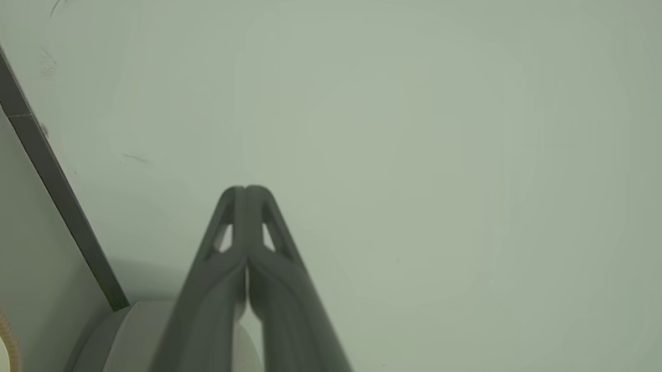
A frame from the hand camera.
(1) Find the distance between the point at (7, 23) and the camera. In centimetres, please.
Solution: 45.0 centimetres
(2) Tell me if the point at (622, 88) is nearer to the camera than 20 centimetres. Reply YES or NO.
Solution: NO
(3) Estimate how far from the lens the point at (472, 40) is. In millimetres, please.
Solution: 499 millimetres
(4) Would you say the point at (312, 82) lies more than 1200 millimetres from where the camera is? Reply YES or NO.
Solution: NO
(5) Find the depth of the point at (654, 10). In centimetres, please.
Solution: 47.3 centimetres
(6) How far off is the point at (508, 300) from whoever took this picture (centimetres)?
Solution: 80.3 centimetres
